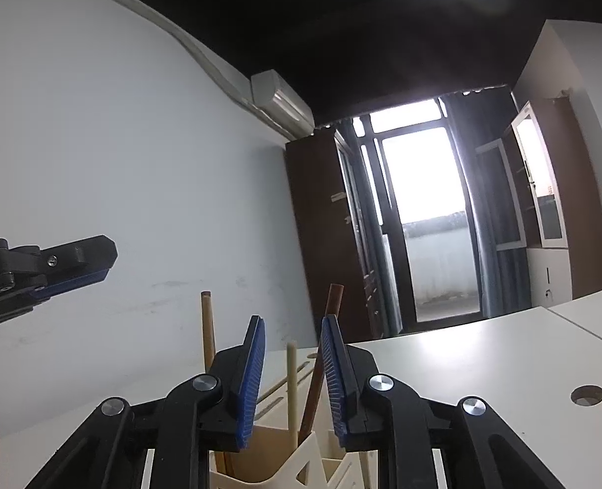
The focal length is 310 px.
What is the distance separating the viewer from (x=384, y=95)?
282.8cm

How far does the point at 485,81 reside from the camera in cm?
243.8

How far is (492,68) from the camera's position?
2.240 metres

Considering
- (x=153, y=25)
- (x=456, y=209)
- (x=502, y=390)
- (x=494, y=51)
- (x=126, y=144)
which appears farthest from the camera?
(x=456, y=209)

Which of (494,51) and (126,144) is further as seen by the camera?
(494,51)

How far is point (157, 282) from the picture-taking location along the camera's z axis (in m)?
1.007

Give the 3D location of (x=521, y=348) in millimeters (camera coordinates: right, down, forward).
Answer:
(454, 210, 477)

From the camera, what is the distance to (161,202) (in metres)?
1.101

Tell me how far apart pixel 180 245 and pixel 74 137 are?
1.996 feet

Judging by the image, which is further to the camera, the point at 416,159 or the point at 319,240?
the point at 416,159

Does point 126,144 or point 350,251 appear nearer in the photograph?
point 126,144

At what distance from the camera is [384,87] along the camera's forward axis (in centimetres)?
272.0

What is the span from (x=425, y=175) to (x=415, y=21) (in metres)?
1.651

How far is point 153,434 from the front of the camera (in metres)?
0.064

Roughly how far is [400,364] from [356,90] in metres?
2.856

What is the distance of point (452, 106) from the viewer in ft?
8.812

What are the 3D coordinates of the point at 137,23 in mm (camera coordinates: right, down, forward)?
(-773, -1059, 996)

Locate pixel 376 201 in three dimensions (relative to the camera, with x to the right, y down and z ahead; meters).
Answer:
(0.812, -0.464, 3.191)

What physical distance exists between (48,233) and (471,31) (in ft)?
10.385

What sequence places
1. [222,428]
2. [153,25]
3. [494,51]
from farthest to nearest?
1. [494,51]
2. [153,25]
3. [222,428]

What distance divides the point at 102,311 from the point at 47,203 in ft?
1.198

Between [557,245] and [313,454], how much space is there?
235.2 centimetres

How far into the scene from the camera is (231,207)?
5.168ft
